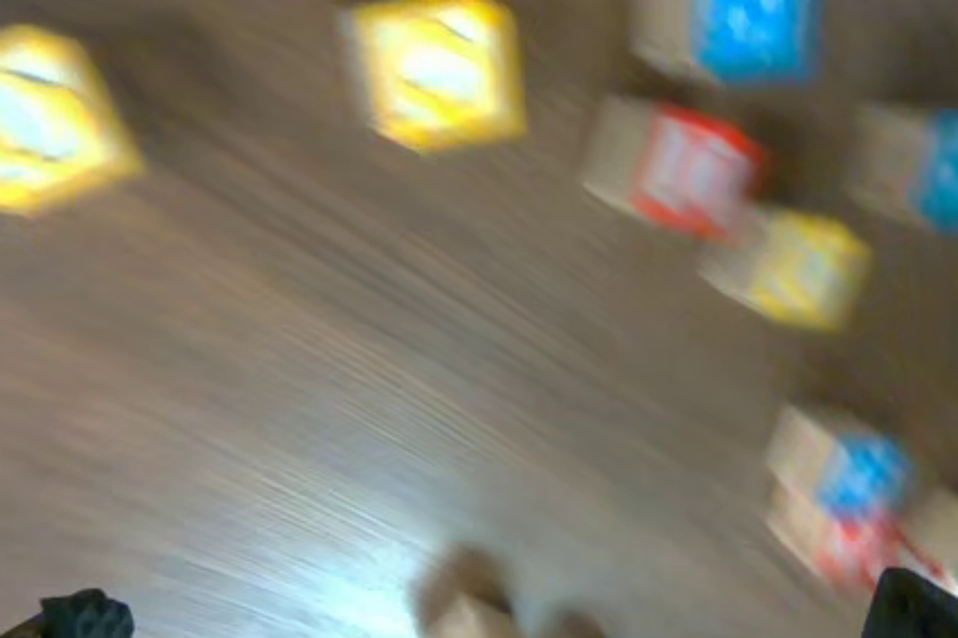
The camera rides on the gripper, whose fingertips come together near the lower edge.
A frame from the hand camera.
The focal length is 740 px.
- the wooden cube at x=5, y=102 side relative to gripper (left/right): left
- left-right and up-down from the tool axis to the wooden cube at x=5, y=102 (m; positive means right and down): -0.10, -0.06
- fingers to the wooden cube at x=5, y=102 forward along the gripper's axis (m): 0.09
